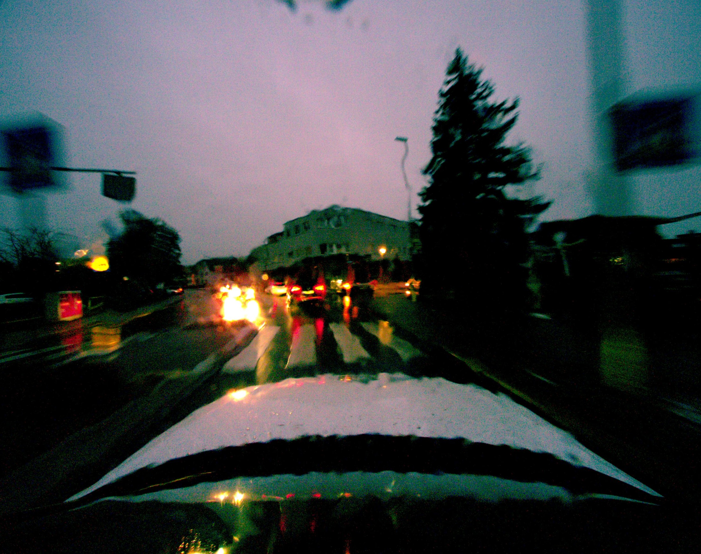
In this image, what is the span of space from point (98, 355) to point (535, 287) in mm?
12198

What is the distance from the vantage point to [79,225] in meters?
3.38

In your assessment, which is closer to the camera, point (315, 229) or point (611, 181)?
point (611, 181)

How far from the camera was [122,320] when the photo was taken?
41.9 feet

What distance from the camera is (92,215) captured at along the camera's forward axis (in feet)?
11.1

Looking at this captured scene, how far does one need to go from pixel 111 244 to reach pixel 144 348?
5921 cm

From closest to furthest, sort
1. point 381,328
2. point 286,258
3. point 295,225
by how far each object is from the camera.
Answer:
point 381,328 → point 295,225 → point 286,258

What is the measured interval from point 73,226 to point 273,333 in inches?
192

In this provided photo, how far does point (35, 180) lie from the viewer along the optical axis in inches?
126

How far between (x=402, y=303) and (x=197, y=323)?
853 centimetres

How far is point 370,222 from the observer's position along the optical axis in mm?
38386

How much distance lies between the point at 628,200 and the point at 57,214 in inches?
273

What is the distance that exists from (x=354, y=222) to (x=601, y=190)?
108 feet

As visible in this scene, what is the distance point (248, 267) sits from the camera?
60.9m

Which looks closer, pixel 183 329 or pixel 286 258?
pixel 183 329

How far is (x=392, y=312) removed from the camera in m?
10.2

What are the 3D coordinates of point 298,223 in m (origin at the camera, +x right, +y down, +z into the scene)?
(-8.41, -7.60, 38.67)

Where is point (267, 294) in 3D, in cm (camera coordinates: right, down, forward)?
(-870, 184, 2598)

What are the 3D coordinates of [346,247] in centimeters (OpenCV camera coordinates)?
(-116, -357, 3462)

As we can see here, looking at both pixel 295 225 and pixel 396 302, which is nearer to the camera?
pixel 396 302

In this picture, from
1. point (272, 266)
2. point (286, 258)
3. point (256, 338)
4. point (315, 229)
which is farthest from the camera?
point (272, 266)

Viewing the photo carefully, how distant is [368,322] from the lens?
8.90 metres

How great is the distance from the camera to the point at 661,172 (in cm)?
304
